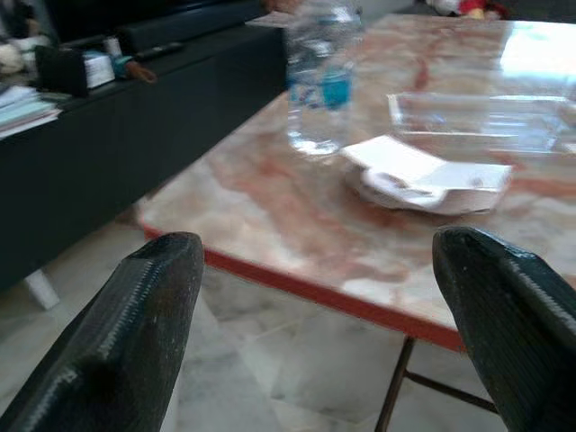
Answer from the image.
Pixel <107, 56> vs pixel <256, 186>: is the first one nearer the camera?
nope
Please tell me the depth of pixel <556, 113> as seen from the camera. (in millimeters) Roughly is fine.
~392 mm
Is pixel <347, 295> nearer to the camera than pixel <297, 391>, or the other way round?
pixel <347, 295>
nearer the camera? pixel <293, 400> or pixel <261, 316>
pixel <293, 400>
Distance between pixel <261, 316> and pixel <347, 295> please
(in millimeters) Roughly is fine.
~896 mm
